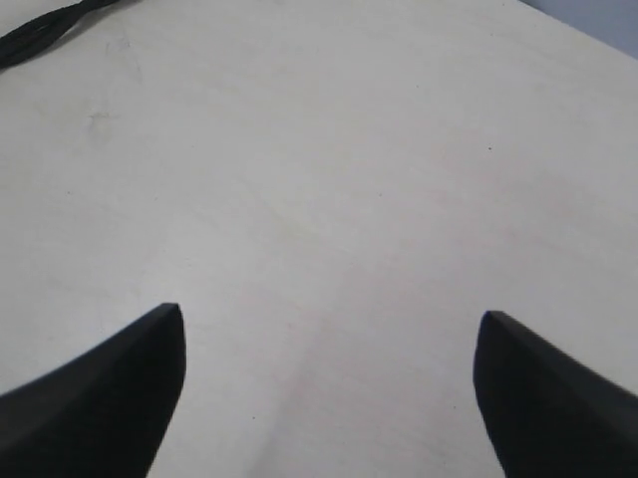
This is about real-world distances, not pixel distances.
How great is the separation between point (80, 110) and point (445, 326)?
0.868 feet

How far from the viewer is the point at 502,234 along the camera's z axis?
1.069ft

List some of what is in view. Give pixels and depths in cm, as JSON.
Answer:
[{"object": "tabletop", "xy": [329, 149], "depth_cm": 33.1}]

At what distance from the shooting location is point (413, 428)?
10.69 inches

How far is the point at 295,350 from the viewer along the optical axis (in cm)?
27.8

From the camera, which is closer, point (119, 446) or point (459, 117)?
point (119, 446)

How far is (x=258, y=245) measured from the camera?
0.299 meters

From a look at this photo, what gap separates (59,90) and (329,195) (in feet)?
0.610

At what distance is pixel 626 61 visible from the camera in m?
0.401

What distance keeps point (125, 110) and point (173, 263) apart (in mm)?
110

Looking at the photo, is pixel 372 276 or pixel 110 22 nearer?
pixel 372 276

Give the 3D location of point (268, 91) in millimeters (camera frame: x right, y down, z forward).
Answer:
(-34, -90, 342)

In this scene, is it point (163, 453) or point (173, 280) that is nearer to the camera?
point (163, 453)

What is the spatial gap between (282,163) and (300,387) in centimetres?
14.0

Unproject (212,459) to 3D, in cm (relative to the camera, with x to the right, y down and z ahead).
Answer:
(-5.3, 12.2, 25.1)

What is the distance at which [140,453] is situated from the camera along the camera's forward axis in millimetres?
84

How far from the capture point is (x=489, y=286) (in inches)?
12.22

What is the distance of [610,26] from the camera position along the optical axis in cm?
41.6
